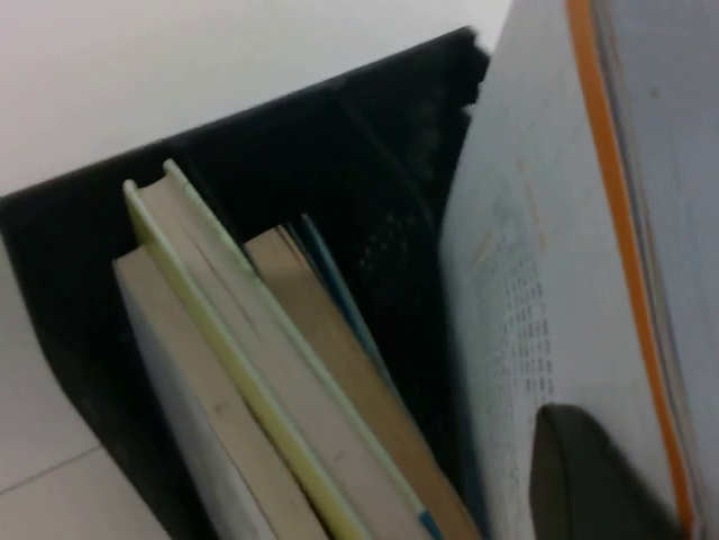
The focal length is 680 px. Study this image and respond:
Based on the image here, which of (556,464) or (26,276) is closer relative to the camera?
(556,464)

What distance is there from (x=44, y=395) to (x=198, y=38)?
1.089ft

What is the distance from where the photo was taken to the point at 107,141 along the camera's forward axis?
0.54 meters

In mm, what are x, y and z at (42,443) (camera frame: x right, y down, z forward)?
(-213, 112, 466)

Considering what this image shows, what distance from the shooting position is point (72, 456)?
504 millimetres

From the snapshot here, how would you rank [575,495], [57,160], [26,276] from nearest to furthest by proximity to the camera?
[575,495], [26,276], [57,160]

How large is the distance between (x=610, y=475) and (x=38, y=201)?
27.0 centimetres

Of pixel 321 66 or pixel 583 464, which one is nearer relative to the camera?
pixel 583 464

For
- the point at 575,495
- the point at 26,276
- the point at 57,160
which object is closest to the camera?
the point at 575,495

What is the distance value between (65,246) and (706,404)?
29.3 cm

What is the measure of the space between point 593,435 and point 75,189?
0.848 feet

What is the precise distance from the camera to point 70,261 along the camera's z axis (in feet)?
1.05

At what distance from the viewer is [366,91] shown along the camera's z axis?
13.99 inches

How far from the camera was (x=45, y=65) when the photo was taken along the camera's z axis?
1.877 feet

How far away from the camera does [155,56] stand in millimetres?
583

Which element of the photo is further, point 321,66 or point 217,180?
point 321,66

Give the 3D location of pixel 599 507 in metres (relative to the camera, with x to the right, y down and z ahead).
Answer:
(0.028, 0.026, 0.079)

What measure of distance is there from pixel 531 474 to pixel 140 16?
0.60 meters

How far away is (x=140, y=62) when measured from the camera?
0.58 m

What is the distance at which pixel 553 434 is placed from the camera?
3.92 inches

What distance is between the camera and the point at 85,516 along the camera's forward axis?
19.74 inches

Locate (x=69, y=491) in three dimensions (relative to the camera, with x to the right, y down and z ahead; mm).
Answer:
(-213, 158, 510)

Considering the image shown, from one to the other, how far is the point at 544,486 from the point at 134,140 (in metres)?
0.50
